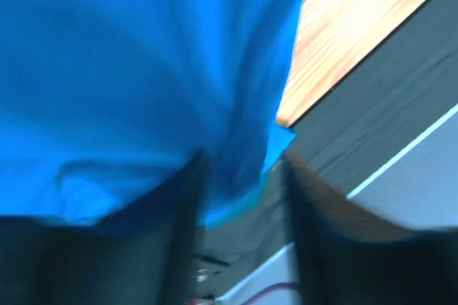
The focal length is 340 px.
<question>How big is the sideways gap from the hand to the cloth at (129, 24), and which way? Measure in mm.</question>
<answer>left by 52</answer>
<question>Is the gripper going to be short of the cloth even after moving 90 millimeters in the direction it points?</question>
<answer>nope</answer>
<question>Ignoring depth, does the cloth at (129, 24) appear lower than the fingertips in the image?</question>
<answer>nope</answer>
